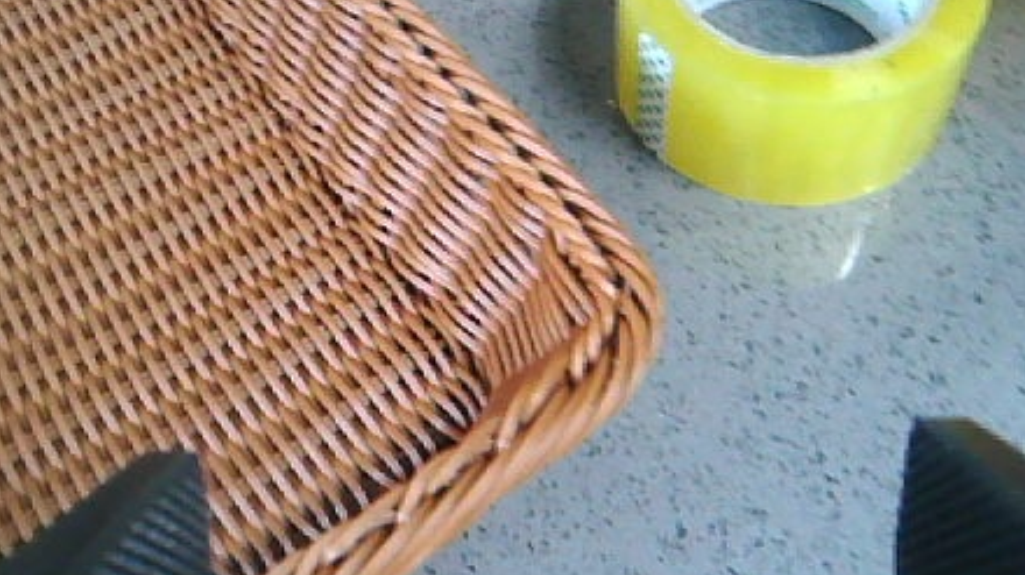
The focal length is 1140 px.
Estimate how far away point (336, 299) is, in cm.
32.3
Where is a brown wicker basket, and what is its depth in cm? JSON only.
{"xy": [180, 187], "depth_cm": 34.5}
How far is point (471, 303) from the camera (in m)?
0.307
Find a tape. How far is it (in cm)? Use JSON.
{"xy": [781, 129], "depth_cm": 33.1}
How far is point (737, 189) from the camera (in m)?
0.356
